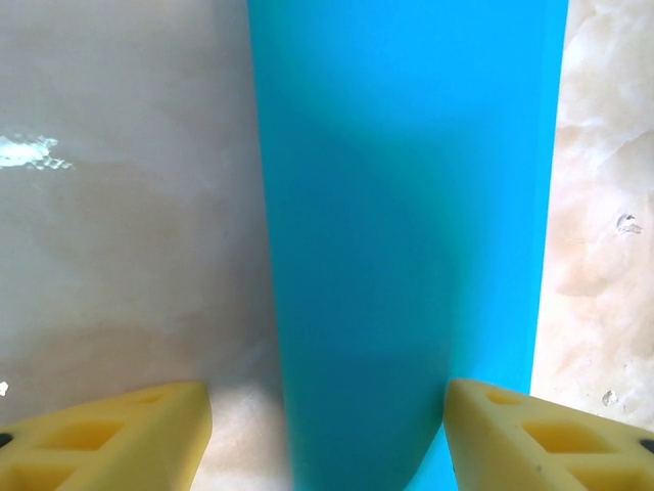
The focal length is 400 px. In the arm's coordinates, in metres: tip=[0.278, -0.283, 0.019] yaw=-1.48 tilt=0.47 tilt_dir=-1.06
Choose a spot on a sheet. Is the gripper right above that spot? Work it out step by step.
Sheet: at (409, 205)
Spot straight below the gripper: (320, 392)
Gap right in the image ≈ 0.022 m
Gap up in the image ≈ 0.043 m
Image right, in the arm's axes = (cos(yaw), sin(yaw)) = (cos(-1.48), sin(-1.48)) = (0.091, -0.996)
Image up, in the arm's axes = (-sin(yaw), cos(yaw)) = (0.996, 0.091)
Move = gap right × image right + gap up × image up = 0.022 × (0.091, -0.996) + 0.043 × (0.996, 0.091) = (0.045, -0.018) m
Goal = tip + move = (0.278, -0.283) + (0.045, -0.018) = (0.323, -0.301) m
Distance to move = √(0.045² + (-0.018)²) = 0.048 m
Lined up (within 0.02 m)? 0.048 ≥ 0.02, so no
